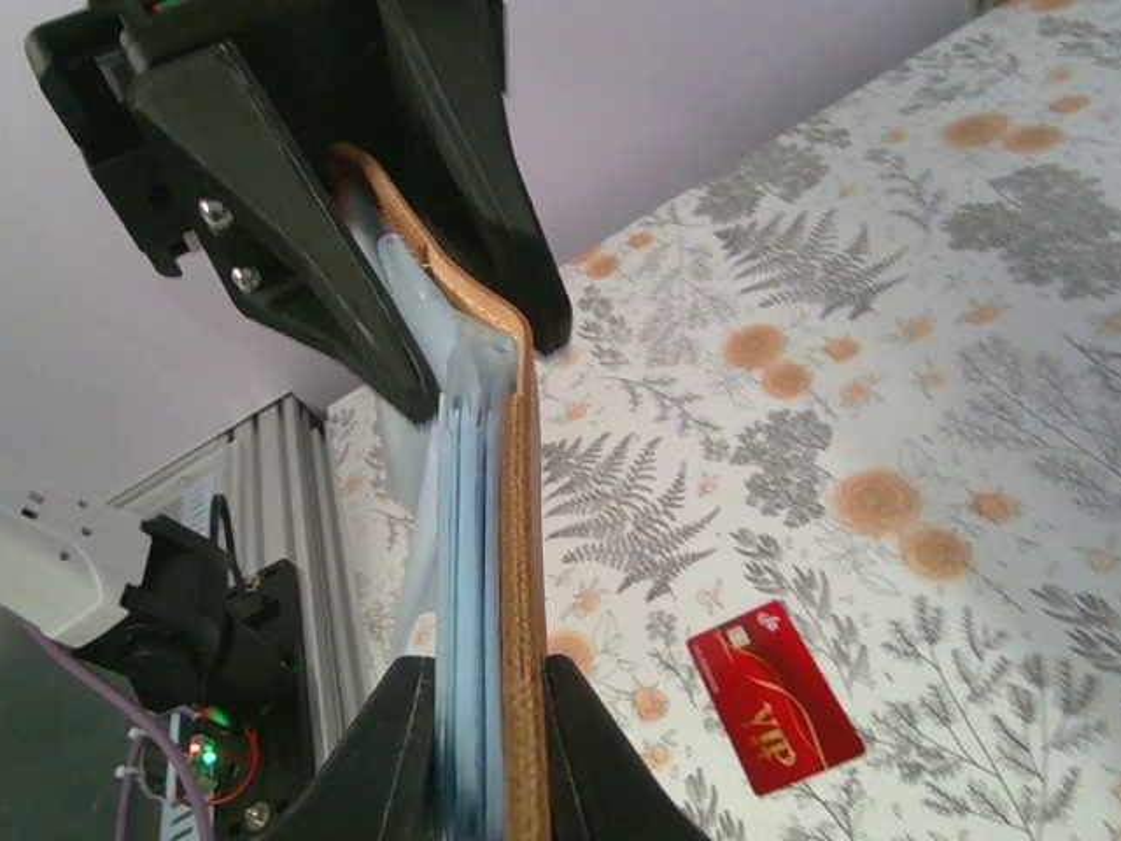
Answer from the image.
What's the span of the red card along its longest direction? Tell me briefly.

Approximately 8.1 centimetres.

Any idea how wide the red card is? Tell me briefly.

Maybe 5.3 centimetres.

Depth reading at the red card? Tell me briefly.

Roughly 35.7 centimetres.

